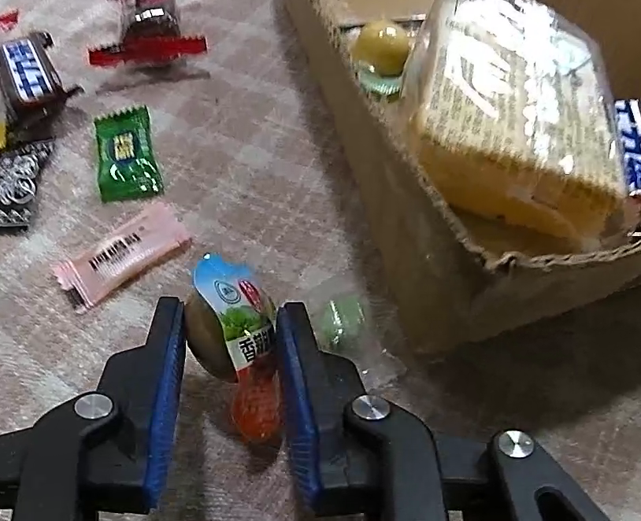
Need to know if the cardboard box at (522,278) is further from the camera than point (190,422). No.
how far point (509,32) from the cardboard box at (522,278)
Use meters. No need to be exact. 0.12 m.
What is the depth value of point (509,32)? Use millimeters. 167 mm.
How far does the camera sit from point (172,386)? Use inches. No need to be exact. 4 in.
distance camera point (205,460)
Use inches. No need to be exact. 5 in.
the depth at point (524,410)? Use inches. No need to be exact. 6 in.
